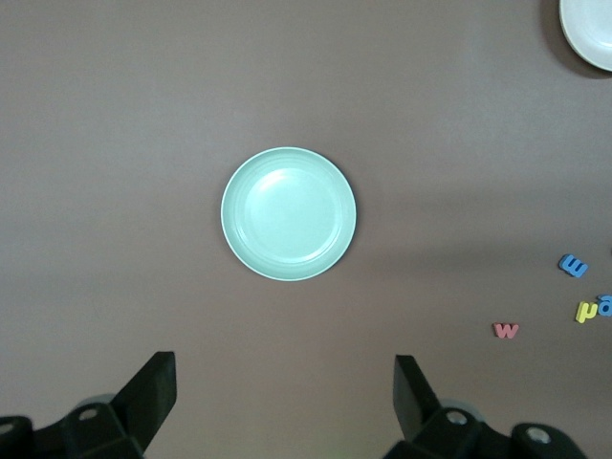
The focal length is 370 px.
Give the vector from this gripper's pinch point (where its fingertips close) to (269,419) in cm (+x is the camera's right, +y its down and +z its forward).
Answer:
(-5.9, 26.0, 47.5)

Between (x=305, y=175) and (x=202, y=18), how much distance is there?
0.874 feet

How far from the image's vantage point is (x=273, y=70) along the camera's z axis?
1.756ft

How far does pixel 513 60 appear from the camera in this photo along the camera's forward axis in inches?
20.71

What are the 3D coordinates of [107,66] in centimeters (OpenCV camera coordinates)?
(-29.6, -24.5, 53.9)

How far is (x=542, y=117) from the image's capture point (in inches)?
21.21

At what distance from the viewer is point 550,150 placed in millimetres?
547

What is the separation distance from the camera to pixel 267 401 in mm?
633

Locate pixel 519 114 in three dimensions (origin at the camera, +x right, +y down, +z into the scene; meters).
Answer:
(0.309, -0.175, 0.539)

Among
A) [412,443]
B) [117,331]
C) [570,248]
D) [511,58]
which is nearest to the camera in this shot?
[412,443]

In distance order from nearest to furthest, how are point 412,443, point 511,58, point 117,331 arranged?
point 412,443 → point 511,58 → point 117,331

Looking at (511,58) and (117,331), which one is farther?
(117,331)

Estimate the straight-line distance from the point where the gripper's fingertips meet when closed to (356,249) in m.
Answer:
0.43

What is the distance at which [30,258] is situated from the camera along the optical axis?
0.60 m

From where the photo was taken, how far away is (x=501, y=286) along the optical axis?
0.59 m

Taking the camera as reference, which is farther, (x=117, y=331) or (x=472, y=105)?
(x=117, y=331)

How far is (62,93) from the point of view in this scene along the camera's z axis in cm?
54.8

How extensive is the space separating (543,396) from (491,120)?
0.47m

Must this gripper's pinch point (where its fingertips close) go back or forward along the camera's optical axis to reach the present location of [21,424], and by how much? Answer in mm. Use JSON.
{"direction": "back", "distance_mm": 66}

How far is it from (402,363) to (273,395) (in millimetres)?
548

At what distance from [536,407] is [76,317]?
0.79 metres

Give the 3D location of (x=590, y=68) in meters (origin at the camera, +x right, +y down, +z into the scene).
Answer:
(0.402, -0.236, 0.525)

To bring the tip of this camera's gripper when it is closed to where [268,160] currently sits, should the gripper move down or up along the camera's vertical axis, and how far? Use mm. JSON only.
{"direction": "up", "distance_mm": 170}

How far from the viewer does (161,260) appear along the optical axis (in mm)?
592

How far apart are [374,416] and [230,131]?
20.69 inches

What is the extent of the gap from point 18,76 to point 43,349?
0.44 metres

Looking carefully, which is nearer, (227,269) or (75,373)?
(227,269)
